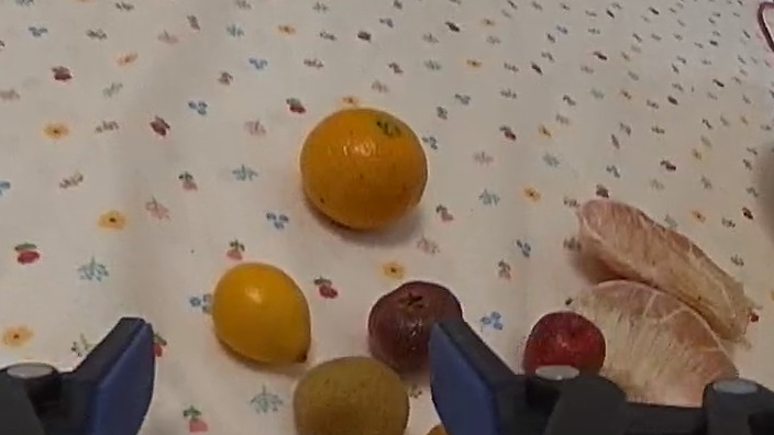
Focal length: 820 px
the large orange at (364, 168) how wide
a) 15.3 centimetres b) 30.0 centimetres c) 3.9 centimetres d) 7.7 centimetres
c
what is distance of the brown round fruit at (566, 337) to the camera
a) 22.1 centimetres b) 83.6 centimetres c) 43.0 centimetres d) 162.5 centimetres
a
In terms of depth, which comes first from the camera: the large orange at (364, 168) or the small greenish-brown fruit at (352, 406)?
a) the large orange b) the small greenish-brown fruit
b
